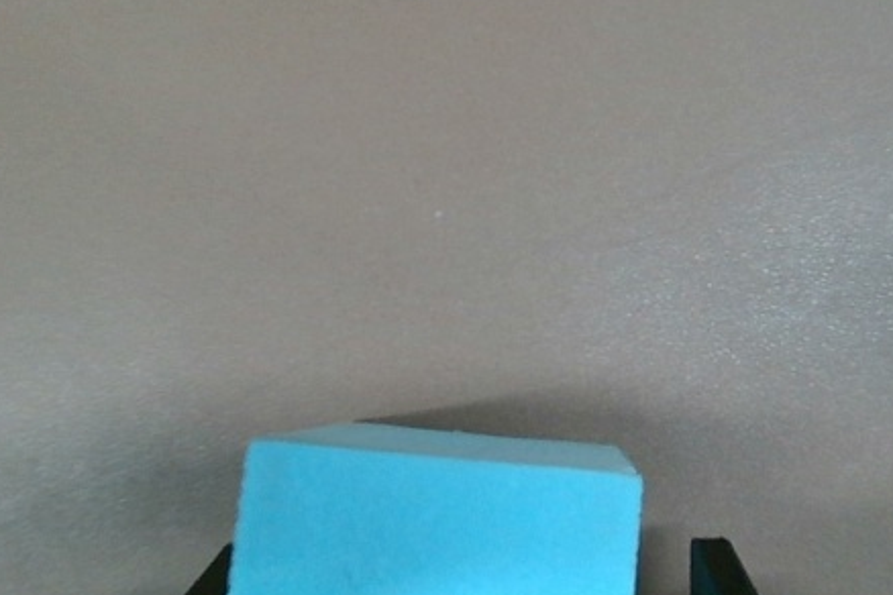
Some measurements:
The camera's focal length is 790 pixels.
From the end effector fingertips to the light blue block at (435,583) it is 5.3 cm.
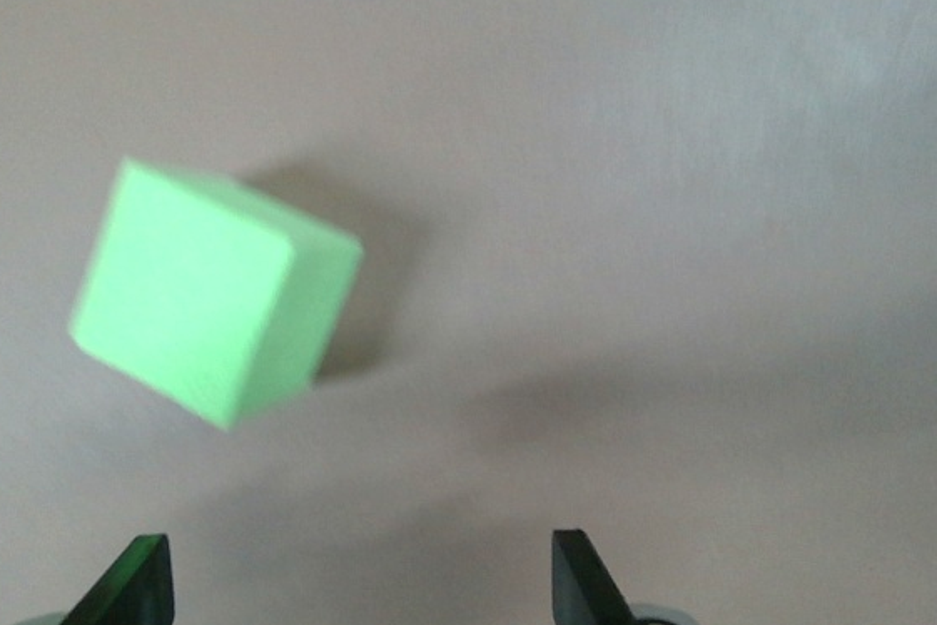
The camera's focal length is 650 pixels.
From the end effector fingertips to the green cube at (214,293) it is 7.7 cm.
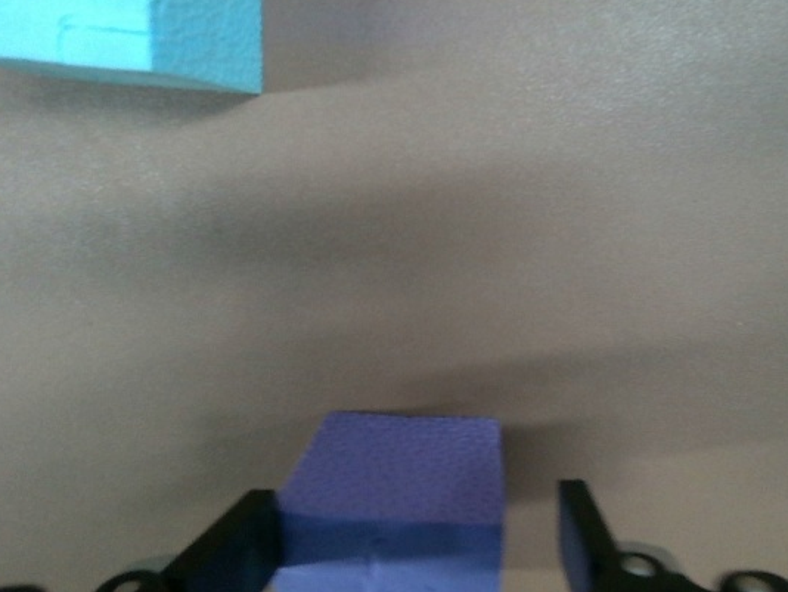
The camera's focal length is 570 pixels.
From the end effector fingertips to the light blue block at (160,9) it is 13.6 cm.
